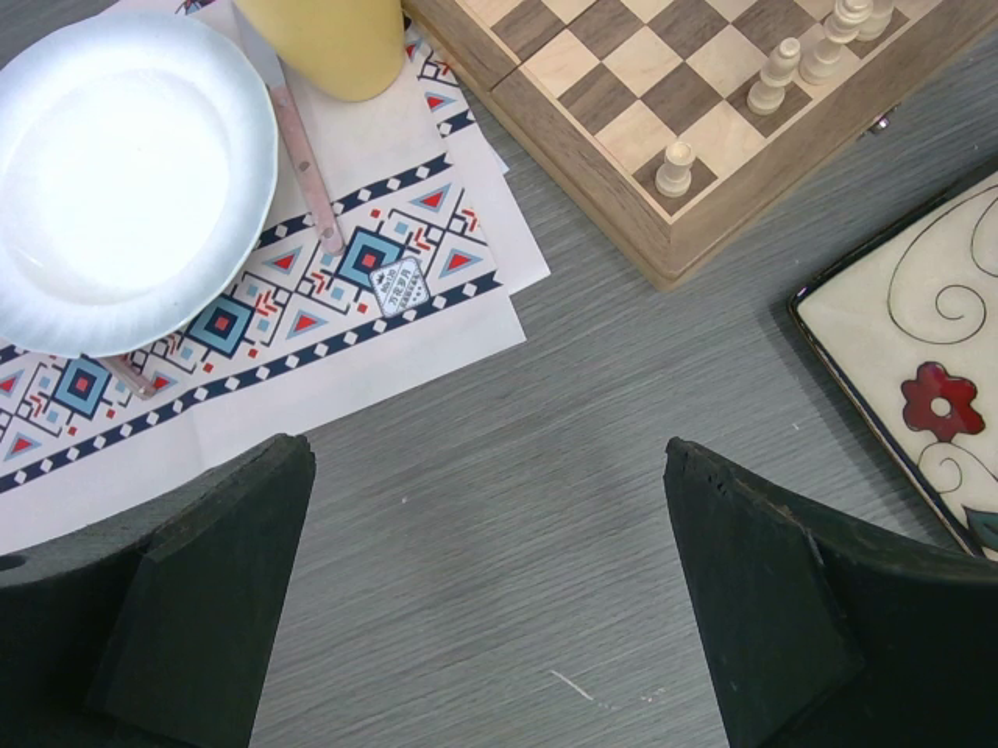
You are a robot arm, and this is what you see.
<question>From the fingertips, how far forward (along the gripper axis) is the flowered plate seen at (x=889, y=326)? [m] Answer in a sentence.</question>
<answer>The along-axis distance from the fingertips to the flowered plate seen at (x=889, y=326) works out to 0.121 m.</answer>
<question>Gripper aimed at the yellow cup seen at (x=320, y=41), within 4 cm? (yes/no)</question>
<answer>No</answer>
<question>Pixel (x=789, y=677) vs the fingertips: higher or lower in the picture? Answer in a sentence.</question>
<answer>In the picture, pixel (x=789, y=677) appears lower than the fingertips.</answer>
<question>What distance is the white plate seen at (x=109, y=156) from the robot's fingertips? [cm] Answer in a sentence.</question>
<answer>The white plate seen at (x=109, y=156) is located 35.9 cm from the end effector's fingertips.</answer>
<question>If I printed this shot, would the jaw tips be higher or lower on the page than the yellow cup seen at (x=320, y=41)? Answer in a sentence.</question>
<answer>In the shot, the jaw tips appear lower than the yellow cup seen at (x=320, y=41).</answer>
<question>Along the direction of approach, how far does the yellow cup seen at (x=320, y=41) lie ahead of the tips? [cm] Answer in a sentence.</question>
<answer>Along the tool axis, the yellow cup seen at (x=320, y=41) sits beyond the tool tip by 24.2 cm.</answer>
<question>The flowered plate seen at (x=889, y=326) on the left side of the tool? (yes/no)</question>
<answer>No</answer>
